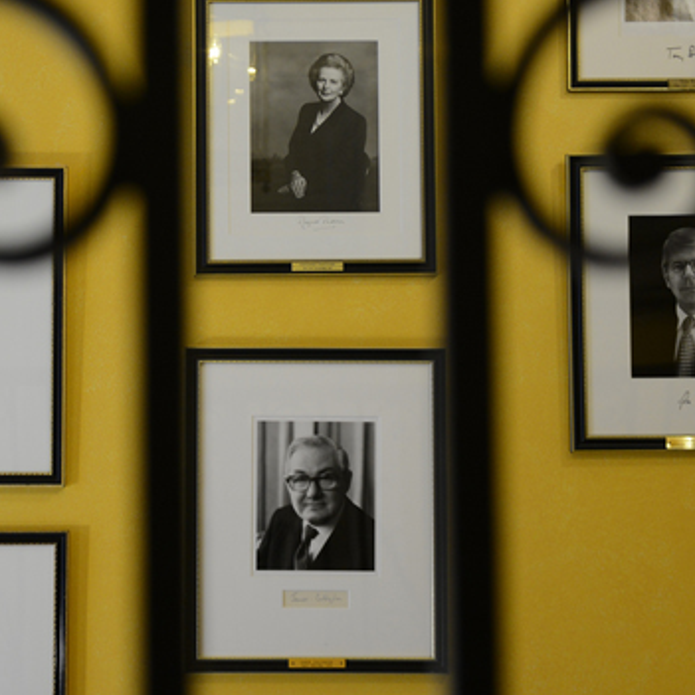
Looking through the camera, the framed portrait at pixel (313, 509) is about 6.3 feet away.
Relative to the camera, the portrait of woman in dark suit at pixel (327, 143) sits at a depth of 6.4 feet.
In this image, the depth of the surface at (424, 159) is roughly 6.4 feet.
The portrait of smiling man at pixel (692, 299) appears at a camera distance of 6.4 feet.
The camera sees the surface at (80, 325) at a depth of 6.3 feet.
